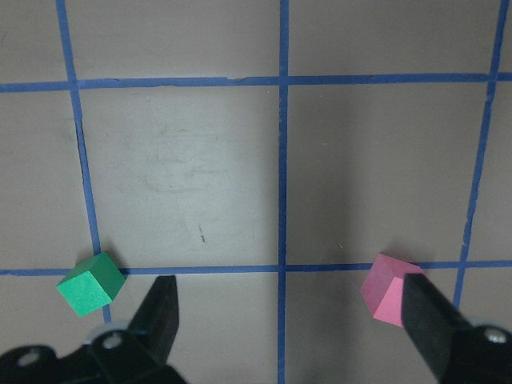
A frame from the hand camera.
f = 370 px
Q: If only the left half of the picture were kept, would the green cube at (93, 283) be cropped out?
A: no
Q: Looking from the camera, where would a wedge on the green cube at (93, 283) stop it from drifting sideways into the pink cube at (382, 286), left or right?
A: right
